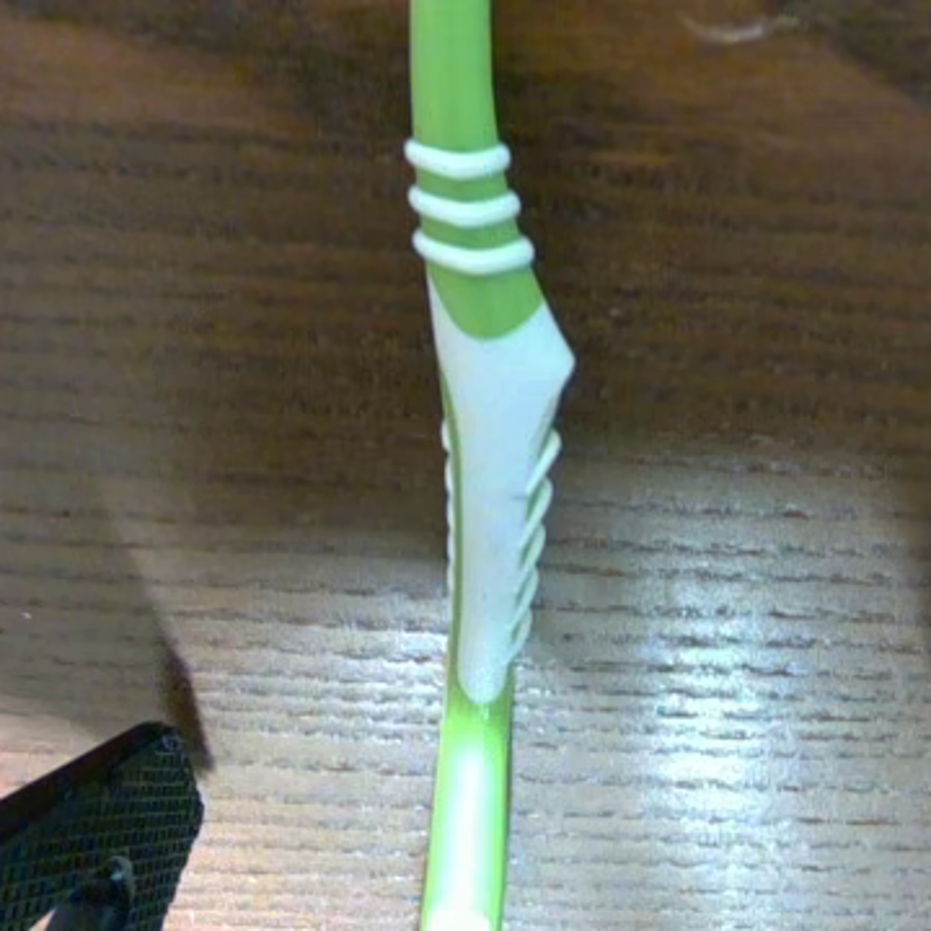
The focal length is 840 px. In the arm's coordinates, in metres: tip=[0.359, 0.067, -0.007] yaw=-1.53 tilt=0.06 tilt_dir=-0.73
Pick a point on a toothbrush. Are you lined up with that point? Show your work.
Toothbrush: at (500, 347)
Where the gripper would land: (563, 734)
Offset right in the image: about -0.005 m
Offset up in the image: about 0.050 m
Image right, in the arm's axes = (cos(yaw), sin(yaw)) = (cos(-1.53), sin(-1.53)) = (0.041, -0.999)
Image up, in the arm's axes = (-sin(yaw), cos(yaw)) = (0.999, 0.041)
Move = offset right * image right + offset up * image up = -0.005 * (0.041, -0.999) + 0.050 * (0.999, 0.041) = (0.050, 0.007) m
New position = tip + move = (0.359, 0.067) + (0.050, 0.007) = (0.409, 0.074) m
Distance to move = sqrt(0.050^2 + 0.007^2) = 0.050 m
Lined up (within 0.02 m)? 0.050 >= 0.02, so no
